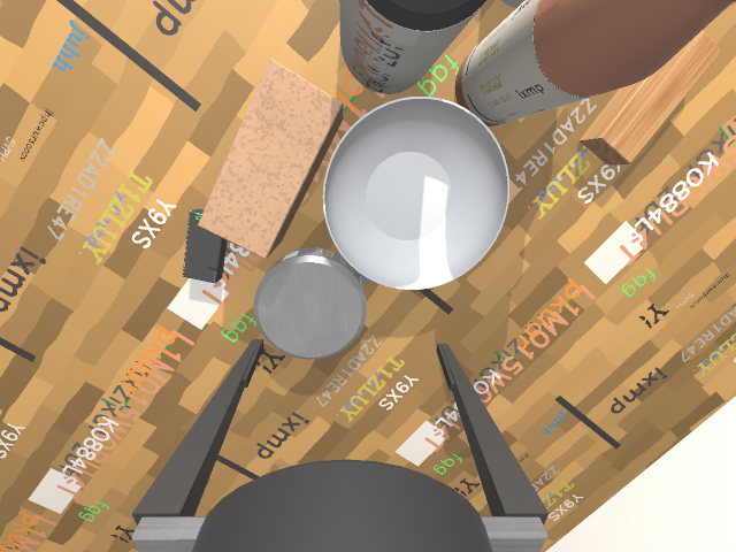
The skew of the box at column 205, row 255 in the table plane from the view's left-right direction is 76 deg.
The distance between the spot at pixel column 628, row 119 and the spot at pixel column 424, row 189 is 15 cm.
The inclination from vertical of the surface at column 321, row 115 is 90 deg.
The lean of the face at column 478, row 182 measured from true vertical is 54 deg.
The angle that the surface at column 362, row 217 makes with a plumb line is 67 deg.
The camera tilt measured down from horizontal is 72 deg.
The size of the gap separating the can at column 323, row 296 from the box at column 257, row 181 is 1 cm.
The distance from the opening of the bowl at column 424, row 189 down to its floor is 3 cm.
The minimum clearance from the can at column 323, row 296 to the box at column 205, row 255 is 3 cm.
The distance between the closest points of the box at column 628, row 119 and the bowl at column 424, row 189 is 7 cm.
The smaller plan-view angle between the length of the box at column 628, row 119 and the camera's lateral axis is 56 deg.
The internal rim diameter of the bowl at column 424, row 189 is 13 cm.
